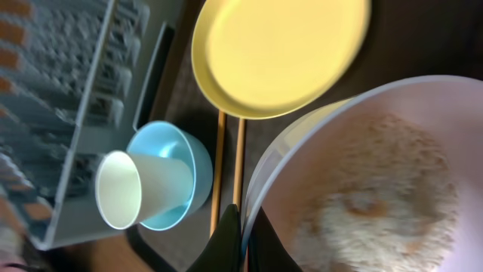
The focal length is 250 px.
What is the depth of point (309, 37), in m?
0.238
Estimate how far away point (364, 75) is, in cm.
21.3
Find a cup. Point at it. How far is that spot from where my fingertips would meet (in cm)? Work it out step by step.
Where the fingertips would meet: pixel (238, 224), depth ~ 9.5 cm
Cup: pixel (143, 181), depth ~ 22.8 cm
Ahead = object depth - fingertip depth = 22.8 - 9.5 = 13.3 cm
Right of the fingertips ~ -8.9 cm
Down from the fingertips ~ 0.9 cm
Total distance = sqrt(ahead**2 + right**2 + down**2) = sqrt(13.3**2 + (-8.9)**2 + 0.9**2) = 16.0 cm
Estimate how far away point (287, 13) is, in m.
0.254
